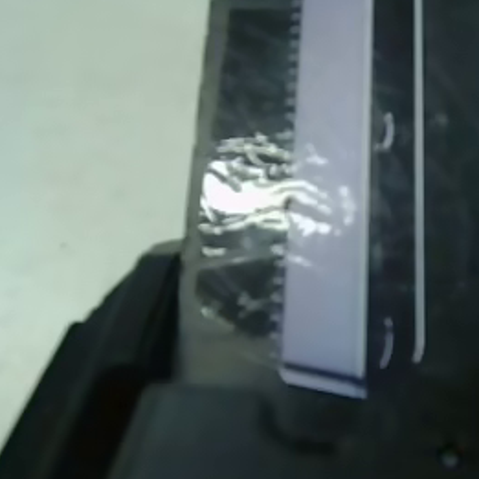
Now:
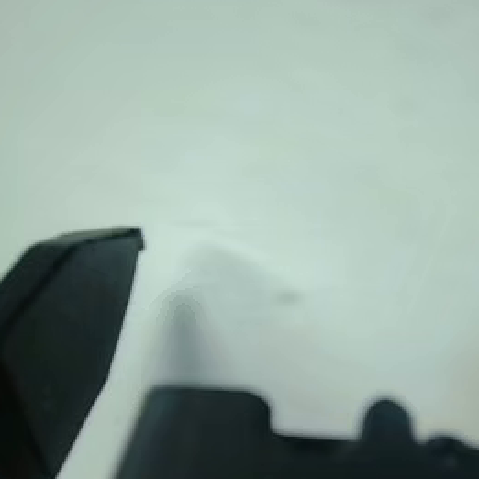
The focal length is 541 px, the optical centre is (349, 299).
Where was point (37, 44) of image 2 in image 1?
out of view
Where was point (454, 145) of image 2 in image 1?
out of view
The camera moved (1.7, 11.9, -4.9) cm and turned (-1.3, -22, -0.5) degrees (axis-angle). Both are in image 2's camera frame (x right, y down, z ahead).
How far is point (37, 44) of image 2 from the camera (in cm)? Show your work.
Same point in image 1: out of view, so can't triangulate
Depth ≈ 18.7 cm
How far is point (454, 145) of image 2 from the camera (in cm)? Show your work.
Same point in image 1: out of view, so can't triangulate
Depth ≈ 17.0 cm
